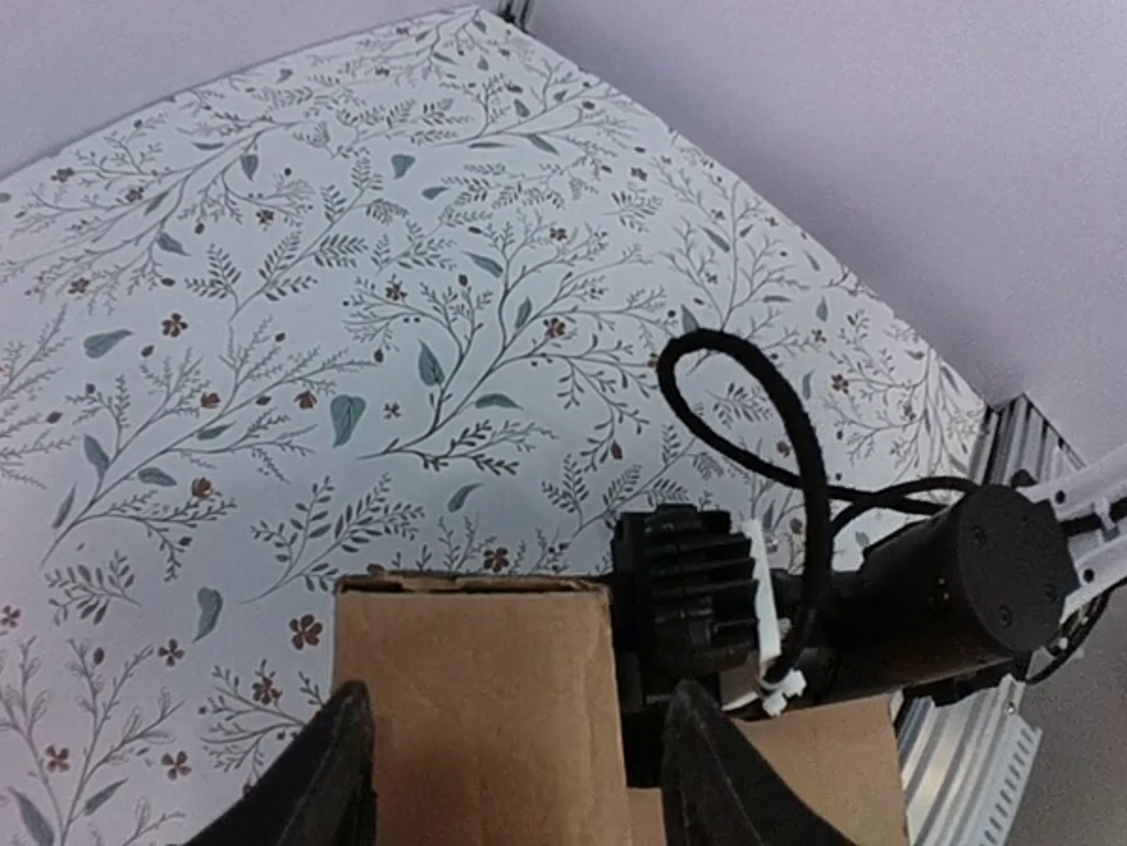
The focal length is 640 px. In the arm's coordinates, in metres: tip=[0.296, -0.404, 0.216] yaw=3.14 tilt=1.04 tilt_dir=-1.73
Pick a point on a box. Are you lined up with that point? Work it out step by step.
Box: pixel (489, 671)
Going straight down, the gripper lands at: (482, 727)
Gap right in the image: about 0.002 m
Gap up in the image: about 0.012 m
Image right, in the arm's axes = (cos(yaw), sin(yaw)) = (cos(3.14), sin(3.14)) = (-1.000, 0.002)
Image up, in the arm's axes = (-sin(yaw), cos(yaw)) = (-0.002, -1.000)
Move = gap right * image right + gap up * image up = 0.002 * (-1.000, 0.002) + 0.012 * (-0.002, -1.000) = (-0.002, -0.012) m
Target = tip + move = (0.296, -0.404) + (-0.002, -0.012) = (0.294, -0.416) m
Distance to move = sqrt((-0.002)^2 + (-0.012)^2) = 0.012 m
Lined up (within 0.02 m)? 0.012 < 0.02, so yes
